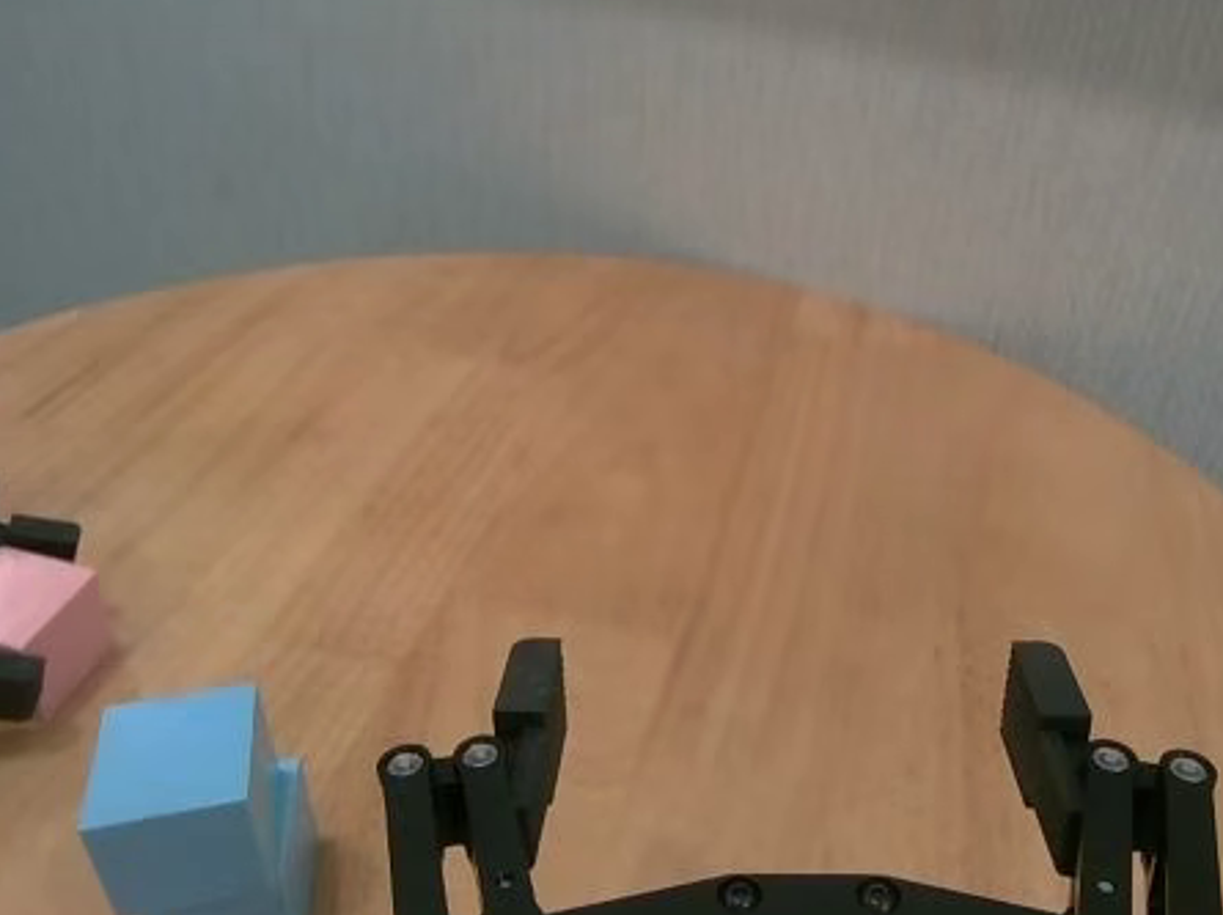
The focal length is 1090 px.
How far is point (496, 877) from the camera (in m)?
0.12
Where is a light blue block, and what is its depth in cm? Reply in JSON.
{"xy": [180, 811], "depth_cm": 20.4}
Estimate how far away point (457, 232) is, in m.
0.62
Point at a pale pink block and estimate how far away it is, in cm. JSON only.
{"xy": [20, 600], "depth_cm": 28.8}
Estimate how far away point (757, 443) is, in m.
0.42
